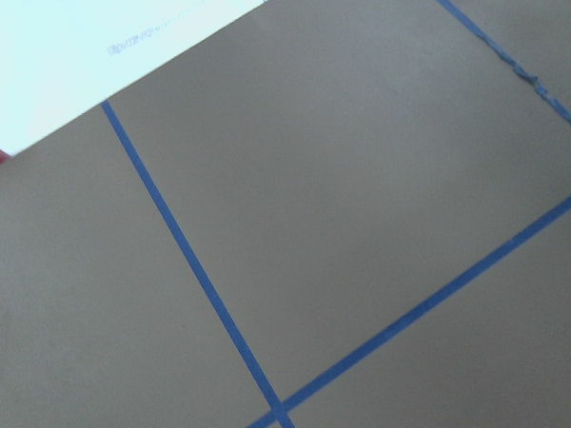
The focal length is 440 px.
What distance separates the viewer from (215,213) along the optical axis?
494 millimetres

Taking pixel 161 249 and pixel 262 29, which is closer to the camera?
pixel 161 249

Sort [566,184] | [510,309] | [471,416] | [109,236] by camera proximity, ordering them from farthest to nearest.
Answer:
[109,236] → [566,184] → [510,309] → [471,416]

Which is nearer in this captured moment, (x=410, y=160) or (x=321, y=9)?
(x=410, y=160)

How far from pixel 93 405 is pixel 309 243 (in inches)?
10.42

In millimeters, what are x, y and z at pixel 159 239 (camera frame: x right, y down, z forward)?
(-140, 28, 491)

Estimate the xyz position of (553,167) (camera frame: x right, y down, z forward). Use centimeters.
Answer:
(28.1, -4.8, 46.1)

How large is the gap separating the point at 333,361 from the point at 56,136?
44.2 centimetres

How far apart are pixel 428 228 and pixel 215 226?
0.743ft

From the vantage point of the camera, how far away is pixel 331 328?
1.398ft

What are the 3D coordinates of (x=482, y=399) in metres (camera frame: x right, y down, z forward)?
(0.173, 0.163, 0.383)

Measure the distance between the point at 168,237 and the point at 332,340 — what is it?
0.687 feet

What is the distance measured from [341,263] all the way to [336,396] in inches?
4.95

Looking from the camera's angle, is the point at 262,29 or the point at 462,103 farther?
the point at 262,29

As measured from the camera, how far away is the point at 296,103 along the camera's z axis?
0.54 metres

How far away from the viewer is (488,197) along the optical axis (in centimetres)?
45.8

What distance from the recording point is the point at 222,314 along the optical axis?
1.468ft

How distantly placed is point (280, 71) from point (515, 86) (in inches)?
10.98

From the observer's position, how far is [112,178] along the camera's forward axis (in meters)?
0.53

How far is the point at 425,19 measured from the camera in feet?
1.85

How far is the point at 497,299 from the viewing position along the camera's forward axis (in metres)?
0.42

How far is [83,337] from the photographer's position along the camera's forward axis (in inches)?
18.01

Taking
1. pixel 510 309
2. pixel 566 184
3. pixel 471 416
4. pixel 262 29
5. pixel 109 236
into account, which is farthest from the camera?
pixel 262 29
